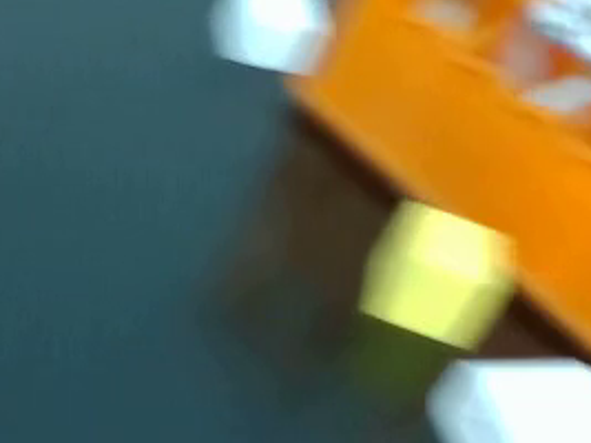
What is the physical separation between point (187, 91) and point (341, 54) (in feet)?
0.238

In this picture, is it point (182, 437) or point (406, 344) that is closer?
point (182, 437)

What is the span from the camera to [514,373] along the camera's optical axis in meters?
0.508

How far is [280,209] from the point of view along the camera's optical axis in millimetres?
570

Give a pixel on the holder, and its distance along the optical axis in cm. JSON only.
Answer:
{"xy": [550, 176], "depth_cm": 56.5}

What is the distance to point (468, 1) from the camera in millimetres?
582

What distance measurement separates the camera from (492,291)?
53.3 centimetres

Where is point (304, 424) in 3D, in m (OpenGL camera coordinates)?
(0.003, -0.074, -0.486)

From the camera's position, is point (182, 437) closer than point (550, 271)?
Yes

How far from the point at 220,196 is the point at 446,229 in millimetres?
94

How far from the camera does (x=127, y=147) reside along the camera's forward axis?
0.563m

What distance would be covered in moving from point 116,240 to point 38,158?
5.0 cm

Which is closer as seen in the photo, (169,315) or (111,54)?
(169,315)

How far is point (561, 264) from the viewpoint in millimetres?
576

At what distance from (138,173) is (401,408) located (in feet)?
0.476

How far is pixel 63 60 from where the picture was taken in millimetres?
590

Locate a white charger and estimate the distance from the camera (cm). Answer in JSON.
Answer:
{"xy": [541, 430], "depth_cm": 49.0}

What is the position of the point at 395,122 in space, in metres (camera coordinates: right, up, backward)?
(0.044, 0.044, -0.609)

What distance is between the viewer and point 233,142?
591 millimetres
